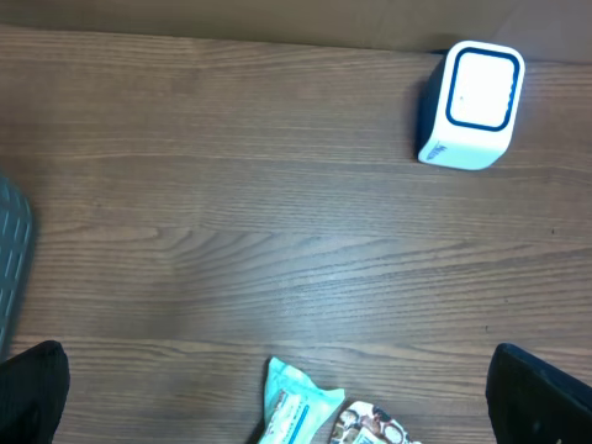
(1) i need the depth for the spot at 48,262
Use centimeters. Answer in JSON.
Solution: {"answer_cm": 43.0}
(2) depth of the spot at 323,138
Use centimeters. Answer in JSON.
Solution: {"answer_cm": 50.1}
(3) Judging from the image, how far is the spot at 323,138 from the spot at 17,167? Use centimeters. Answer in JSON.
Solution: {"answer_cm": 36.6}
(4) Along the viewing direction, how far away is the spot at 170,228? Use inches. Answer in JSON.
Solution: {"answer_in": 17.9}
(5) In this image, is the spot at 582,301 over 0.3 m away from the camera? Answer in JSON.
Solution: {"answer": true}
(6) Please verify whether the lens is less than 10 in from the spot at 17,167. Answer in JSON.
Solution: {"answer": false}
